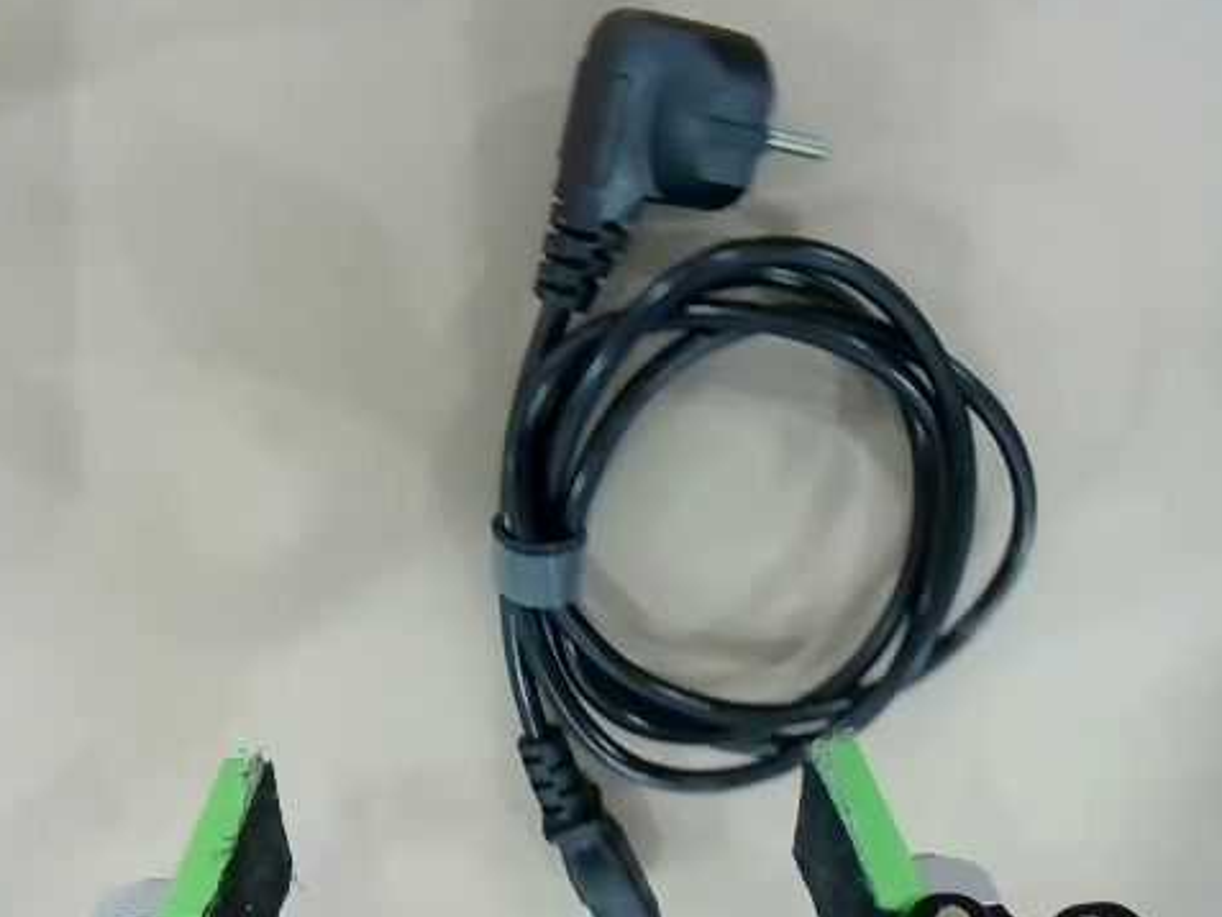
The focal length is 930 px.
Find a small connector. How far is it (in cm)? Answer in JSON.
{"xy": [611, 882], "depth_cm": 22.5}
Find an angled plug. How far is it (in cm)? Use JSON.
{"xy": [672, 108], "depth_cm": 15.3}
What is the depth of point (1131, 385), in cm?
20.5
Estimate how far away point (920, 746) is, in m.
0.239
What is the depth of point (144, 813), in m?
0.234
